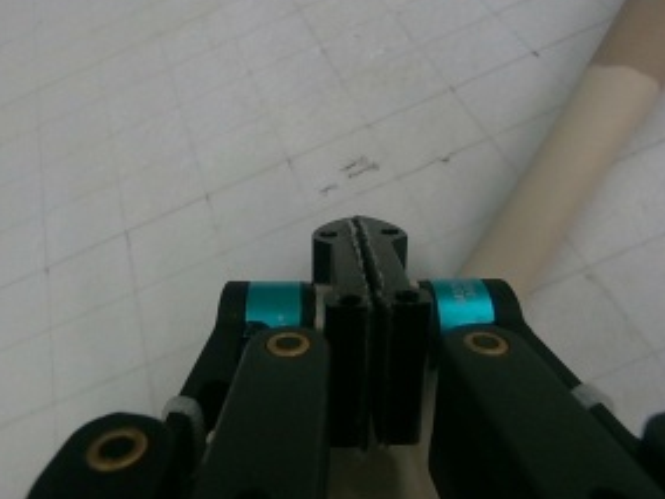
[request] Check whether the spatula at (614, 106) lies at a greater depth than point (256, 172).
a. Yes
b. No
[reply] b
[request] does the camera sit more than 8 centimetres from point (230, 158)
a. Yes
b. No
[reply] a
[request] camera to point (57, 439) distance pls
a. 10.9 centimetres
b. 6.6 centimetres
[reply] a
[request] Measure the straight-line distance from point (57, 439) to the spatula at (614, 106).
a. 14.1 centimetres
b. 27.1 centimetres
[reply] a
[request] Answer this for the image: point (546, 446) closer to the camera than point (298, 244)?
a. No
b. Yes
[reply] b
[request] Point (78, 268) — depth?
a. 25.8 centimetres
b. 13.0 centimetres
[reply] b
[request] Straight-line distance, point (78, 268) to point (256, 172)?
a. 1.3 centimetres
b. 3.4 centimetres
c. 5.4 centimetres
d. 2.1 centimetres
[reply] c
